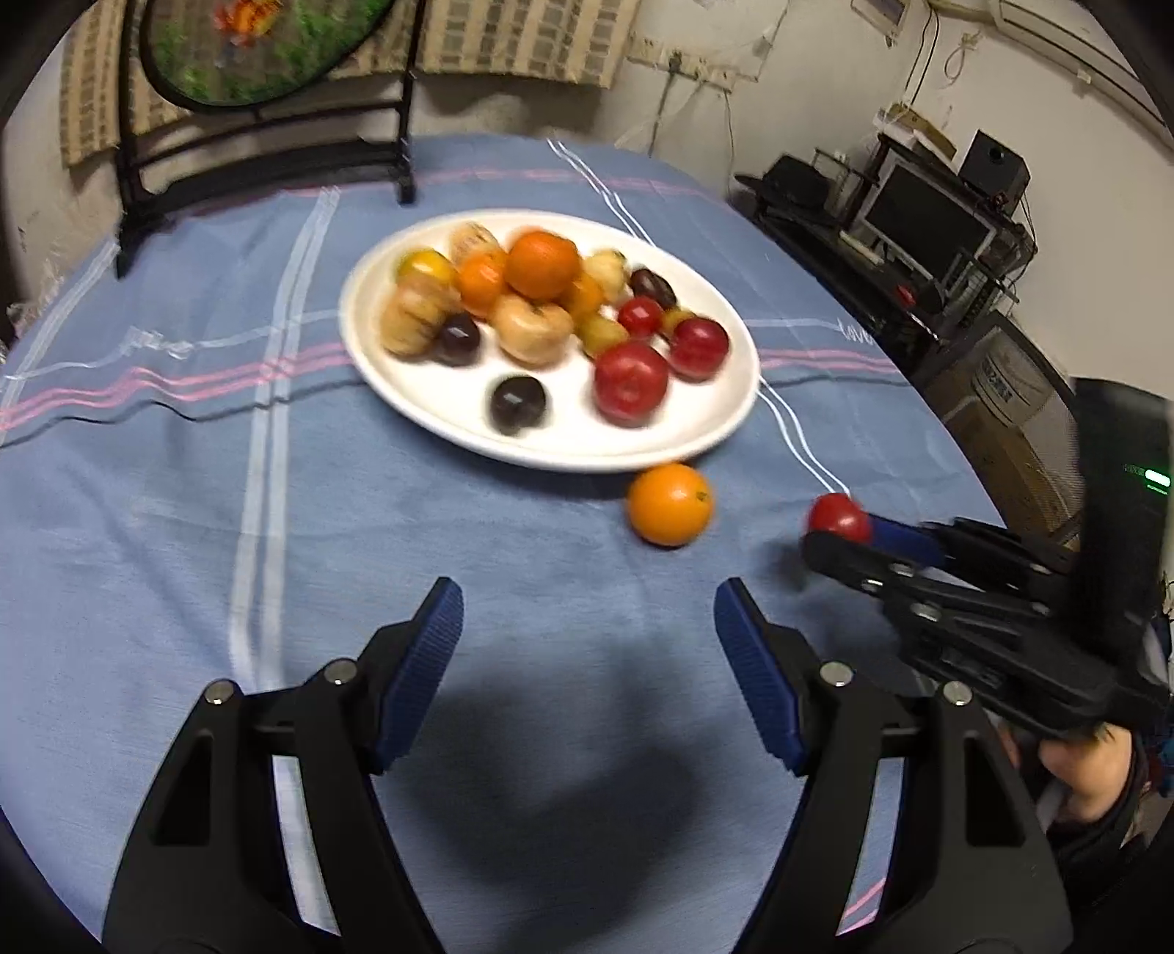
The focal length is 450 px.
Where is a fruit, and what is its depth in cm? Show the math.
Location: (670, 498)
Opposite edges: (632, 524), (708, 486)
Apparent size = √((708 - 632)² + (524 - 486)²) = 85 px
Physical size ≈ 3.7 cm
Distance from the camera = focal length × physical size / apparent size = 450 × 3.7 / 85 = 19.6 cm
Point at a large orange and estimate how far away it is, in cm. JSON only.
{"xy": [544, 263], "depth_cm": 22.2}
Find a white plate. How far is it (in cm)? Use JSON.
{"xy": [442, 398], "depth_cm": 22.1}
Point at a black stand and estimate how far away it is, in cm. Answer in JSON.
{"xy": [356, 160], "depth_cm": 36.3}
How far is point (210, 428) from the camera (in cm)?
18.2
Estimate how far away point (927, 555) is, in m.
0.153
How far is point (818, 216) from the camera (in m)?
0.995
